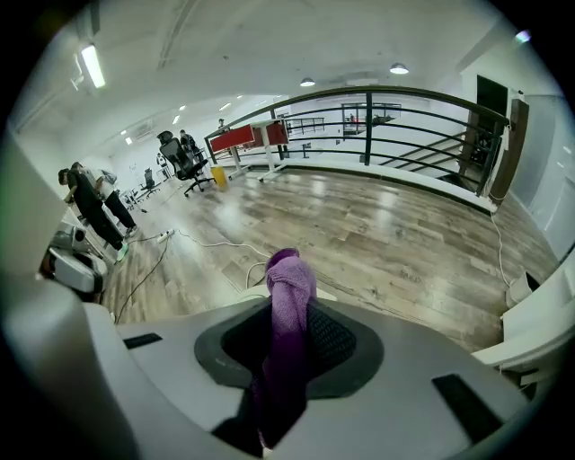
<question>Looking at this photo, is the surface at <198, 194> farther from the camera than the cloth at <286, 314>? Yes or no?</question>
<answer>Yes.</answer>
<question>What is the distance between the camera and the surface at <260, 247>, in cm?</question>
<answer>87.0 cm.</answer>
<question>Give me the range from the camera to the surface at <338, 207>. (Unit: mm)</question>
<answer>1044 mm.</answer>
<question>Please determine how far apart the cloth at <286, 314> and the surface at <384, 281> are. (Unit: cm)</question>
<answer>67.3 cm.</answer>
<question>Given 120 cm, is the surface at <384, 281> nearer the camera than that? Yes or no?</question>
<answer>Yes.</answer>
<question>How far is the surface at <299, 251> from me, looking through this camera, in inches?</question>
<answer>31.2 in.</answer>
